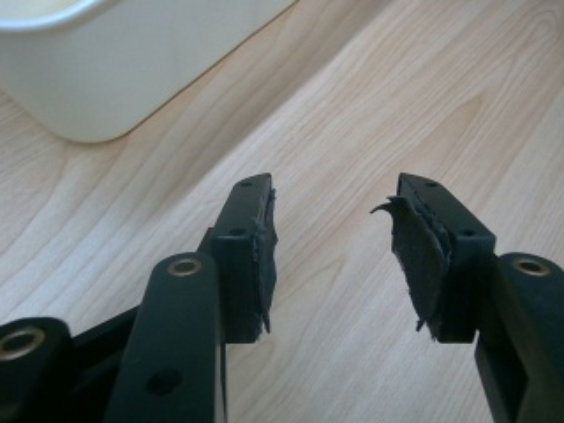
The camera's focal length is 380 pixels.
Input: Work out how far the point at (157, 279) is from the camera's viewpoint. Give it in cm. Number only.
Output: 7.1
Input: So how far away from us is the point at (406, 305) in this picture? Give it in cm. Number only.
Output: 17.5
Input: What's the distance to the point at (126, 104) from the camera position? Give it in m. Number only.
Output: 0.171
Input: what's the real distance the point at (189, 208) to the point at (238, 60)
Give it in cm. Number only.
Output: 9.2
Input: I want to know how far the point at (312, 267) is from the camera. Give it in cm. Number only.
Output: 17.7
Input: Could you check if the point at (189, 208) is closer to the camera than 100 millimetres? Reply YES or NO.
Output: NO.
